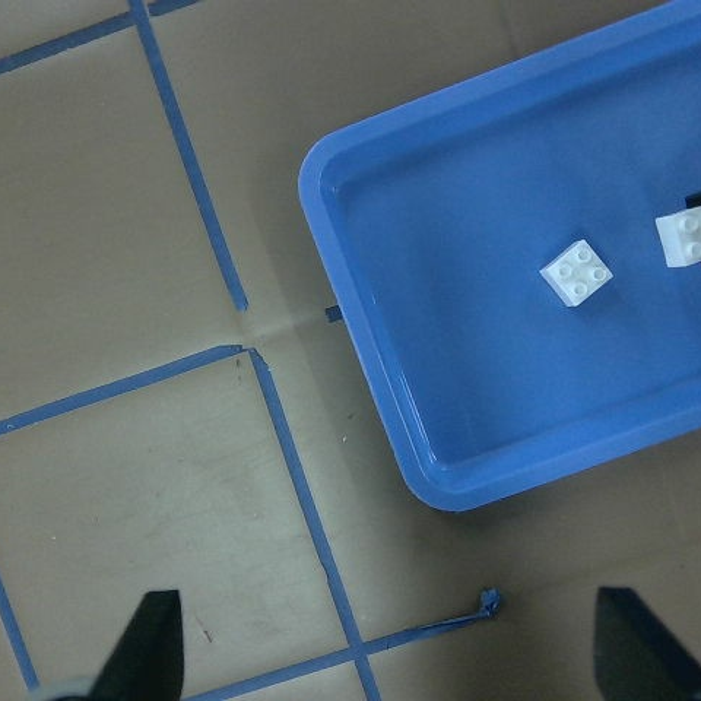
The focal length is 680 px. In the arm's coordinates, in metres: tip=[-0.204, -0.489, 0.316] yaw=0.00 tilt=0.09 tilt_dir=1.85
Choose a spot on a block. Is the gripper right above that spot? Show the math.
Block: pixel (577, 270)
Going straight down, the gripper lands at: (373, 422)
Gap right in the picture ≈ 0.138 m
Gap up in the picture ≈ 0.103 m
Picture right, in the arm's axes = (cos(yaw), sin(yaw)) = (cos(0.00), sin(0.00)) = (1.000, 0.000)
Picture up, in the arm's axes = (-sin(yaw), cos(yaw)) = (0.000, 1.000)
Move = gap right × picture right + gap up × picture up = 0.138 × (1.000, 0.000) + 0.103 × (0.000, 1.000) = (0.138, 0.103) m
Target = tip + move = (-0.204, -0.489) + (0.138, 0.103) = (-0.066, -0.386) m
Distance to move = √(0.138² + 0.103²) = 0.172 m
Lined up (within 0.02 m)? 0.172 ≥ 0.02, so no
